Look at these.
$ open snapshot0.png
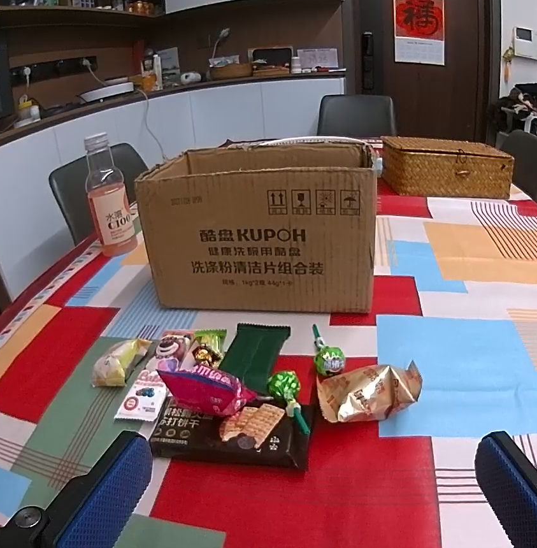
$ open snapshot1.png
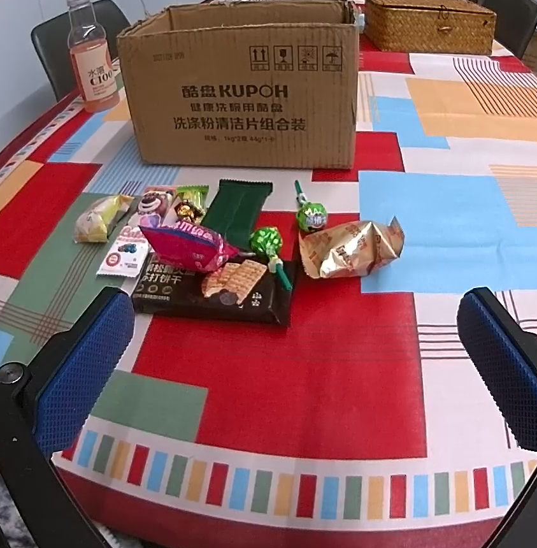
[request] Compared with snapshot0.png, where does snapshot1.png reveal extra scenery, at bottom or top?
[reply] bottom
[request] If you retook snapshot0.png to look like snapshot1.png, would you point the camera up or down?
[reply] down
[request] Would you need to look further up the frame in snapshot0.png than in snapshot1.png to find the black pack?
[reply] no
